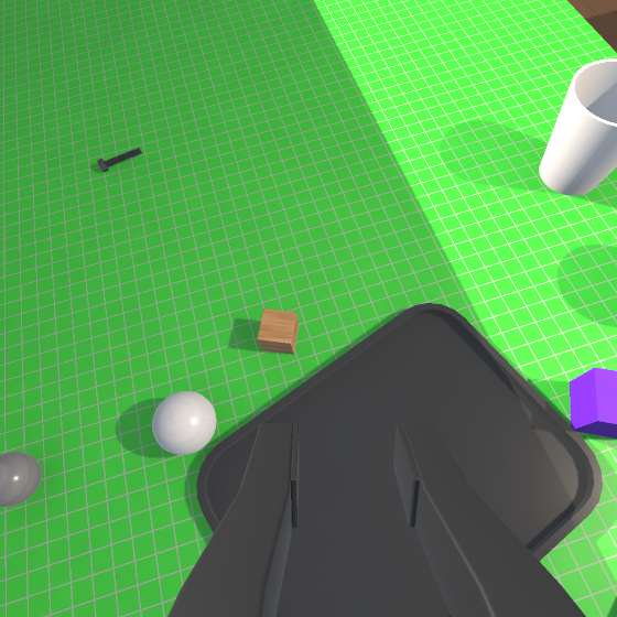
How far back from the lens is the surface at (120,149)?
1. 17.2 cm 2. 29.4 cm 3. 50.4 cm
3
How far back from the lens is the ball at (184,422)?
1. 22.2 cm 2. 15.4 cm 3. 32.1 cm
3
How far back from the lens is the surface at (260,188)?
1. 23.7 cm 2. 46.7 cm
2
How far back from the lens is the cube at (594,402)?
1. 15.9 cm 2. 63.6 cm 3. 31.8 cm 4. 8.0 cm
3
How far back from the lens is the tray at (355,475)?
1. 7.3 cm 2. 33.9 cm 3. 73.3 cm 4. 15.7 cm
2
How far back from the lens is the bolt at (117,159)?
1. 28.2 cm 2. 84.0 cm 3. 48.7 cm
3
